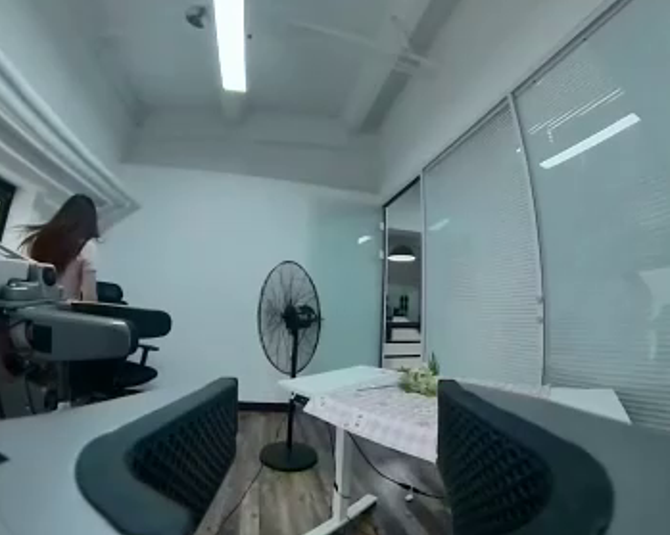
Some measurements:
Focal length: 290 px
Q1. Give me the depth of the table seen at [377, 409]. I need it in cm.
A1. 90.7

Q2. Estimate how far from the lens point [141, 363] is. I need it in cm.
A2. 232.9

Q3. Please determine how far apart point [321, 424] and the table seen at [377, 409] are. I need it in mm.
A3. 2037

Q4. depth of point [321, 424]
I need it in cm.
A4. 263.6

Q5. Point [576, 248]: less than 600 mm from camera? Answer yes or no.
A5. No

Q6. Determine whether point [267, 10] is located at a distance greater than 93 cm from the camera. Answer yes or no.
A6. Yes

